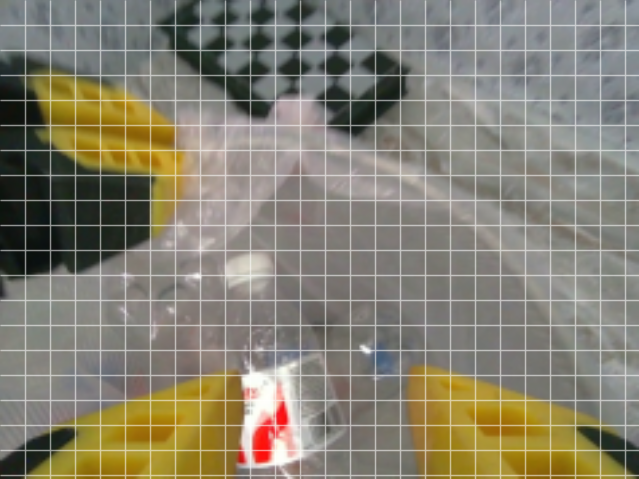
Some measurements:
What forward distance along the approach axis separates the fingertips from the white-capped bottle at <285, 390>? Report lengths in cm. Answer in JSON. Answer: {"answer_cm": 8.9}
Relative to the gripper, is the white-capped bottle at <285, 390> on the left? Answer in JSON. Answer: {"answer": true}
